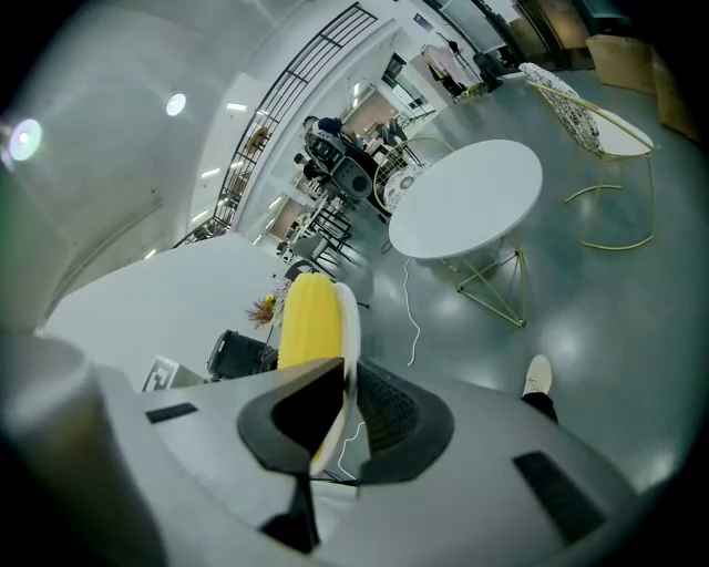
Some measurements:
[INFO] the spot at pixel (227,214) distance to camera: 4.69 meters
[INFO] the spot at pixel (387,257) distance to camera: 1.76 meters
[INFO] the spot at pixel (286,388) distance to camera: 0.06 meters
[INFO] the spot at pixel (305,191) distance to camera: 4.54 meters
